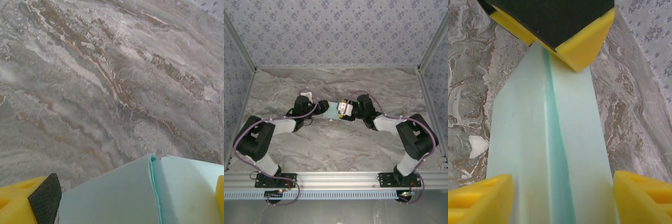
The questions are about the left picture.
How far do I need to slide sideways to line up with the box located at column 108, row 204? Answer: 14 mm left.
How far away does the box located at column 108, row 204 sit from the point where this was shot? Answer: 108 mm.
